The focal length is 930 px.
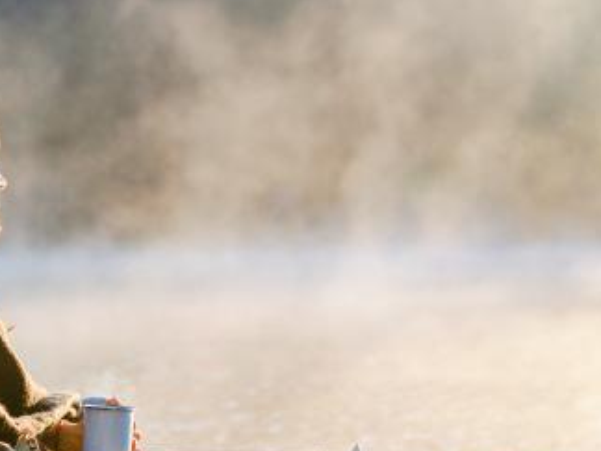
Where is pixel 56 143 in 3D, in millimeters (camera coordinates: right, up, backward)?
(-9596, 3199, -36489)

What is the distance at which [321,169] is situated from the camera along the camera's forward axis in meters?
39.4

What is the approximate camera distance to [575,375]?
10.7m

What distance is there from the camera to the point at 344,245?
32567mm

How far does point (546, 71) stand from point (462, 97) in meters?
4.10

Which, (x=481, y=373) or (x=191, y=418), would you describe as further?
(x=481, y=373)

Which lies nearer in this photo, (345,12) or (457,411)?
(457,411)

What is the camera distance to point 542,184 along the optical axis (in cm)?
3853

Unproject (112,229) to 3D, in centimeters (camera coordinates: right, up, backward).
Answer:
(-671, -14, -3300)

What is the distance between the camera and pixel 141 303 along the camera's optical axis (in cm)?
1799

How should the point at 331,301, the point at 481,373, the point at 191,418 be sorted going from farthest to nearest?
the point at 331,301
the point at 481,373
the point at 191,418

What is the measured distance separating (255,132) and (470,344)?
3018 centimetres

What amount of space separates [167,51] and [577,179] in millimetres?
18580

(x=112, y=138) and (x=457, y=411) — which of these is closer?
(x=457, y=411)

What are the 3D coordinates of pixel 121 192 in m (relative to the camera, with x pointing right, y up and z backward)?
(-6.72, 1.24, -34.83)

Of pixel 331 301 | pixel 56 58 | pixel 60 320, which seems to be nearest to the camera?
pixel 60 320

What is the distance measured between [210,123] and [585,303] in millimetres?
24387

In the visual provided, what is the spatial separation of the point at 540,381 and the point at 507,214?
2829 cm

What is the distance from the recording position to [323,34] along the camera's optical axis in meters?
44.6

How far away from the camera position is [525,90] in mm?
42564

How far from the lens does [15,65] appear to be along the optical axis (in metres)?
39.4

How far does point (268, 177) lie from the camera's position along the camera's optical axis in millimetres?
38538

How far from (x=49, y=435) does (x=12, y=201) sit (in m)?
33.8
